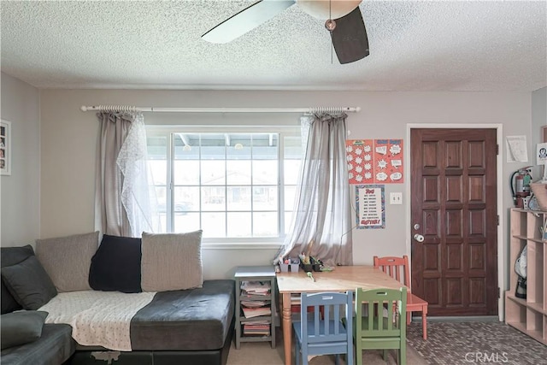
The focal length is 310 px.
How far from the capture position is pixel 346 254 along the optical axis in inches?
125

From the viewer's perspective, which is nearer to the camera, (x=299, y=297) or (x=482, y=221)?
(x=299, y=297)

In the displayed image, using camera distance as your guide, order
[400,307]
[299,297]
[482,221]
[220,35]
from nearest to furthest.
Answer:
1. [220,35]
2. [400,307]
3. [299,297]
4. [482,221]

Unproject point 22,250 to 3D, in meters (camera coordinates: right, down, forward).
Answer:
(-2.18, 0.59, 2.70)

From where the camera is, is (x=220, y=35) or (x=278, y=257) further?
(x=278, y=257)

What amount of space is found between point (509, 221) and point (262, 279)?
268cm

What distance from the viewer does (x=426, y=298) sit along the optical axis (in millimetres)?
3303

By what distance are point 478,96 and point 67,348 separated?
4.33m

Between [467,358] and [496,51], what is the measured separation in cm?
247

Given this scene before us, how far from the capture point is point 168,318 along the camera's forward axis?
2.31 meters

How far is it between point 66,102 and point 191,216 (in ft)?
5.70

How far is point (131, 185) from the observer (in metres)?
3.09

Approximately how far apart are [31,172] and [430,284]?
13.9ft

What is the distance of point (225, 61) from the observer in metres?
2.56

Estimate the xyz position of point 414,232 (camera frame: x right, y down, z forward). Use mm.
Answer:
(1497, 537, 3301)

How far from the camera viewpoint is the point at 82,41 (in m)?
2.22

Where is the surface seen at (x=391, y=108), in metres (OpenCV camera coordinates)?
(1.25, -0.78, 3.29)

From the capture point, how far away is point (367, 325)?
236cm

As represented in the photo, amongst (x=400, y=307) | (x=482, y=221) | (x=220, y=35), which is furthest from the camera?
(x=482, y=221)

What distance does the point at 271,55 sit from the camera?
2.46 metres

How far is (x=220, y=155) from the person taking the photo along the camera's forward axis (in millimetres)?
3344

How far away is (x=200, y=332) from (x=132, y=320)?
51cm

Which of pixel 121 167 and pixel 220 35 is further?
pixel 121 167
